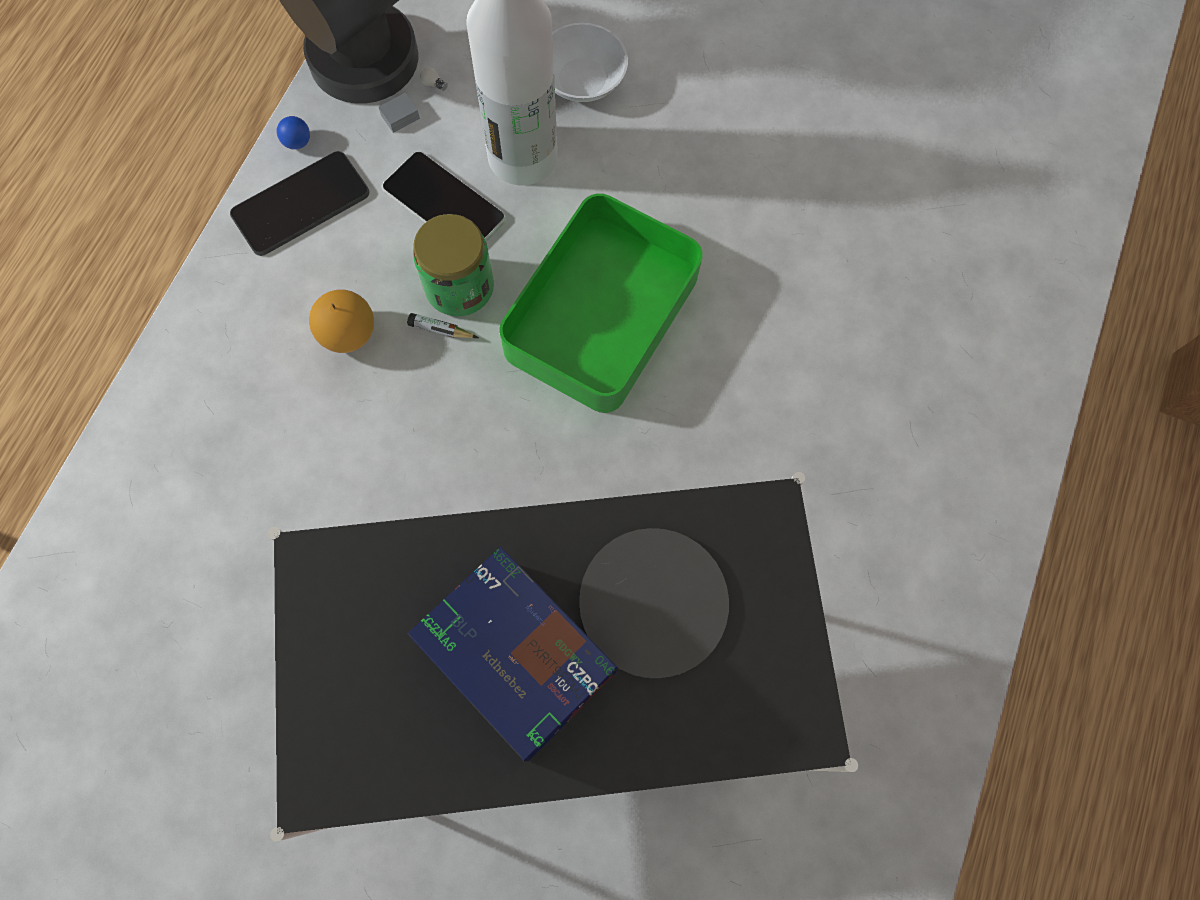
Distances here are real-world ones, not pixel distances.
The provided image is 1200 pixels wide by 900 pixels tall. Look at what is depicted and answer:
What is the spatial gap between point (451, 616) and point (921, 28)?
110.7 centimetres

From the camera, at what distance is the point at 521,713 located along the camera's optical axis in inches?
21.73

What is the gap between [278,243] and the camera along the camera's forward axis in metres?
1.17

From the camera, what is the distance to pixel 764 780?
99.8 centimetres

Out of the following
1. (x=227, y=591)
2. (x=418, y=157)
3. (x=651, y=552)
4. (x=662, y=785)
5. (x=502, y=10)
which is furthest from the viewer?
(x=418, y=157)

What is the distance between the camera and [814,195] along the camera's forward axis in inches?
47.68

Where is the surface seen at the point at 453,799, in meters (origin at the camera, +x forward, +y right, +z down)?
(0.579, -0.088, 0.209)

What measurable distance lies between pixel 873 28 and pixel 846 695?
86.9 cm

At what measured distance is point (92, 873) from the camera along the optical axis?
961mm

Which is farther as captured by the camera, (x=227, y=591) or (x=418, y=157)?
(x=418, y=157)

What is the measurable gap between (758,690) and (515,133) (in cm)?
74.6

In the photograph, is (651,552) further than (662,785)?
Yes

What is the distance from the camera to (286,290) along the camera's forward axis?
1.16 m

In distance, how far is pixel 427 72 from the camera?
123.1 cm

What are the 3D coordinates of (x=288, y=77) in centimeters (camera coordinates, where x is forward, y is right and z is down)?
(226.6, -72.8, -87.1)

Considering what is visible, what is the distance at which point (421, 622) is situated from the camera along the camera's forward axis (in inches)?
22.31

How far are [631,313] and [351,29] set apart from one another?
46.2 cm
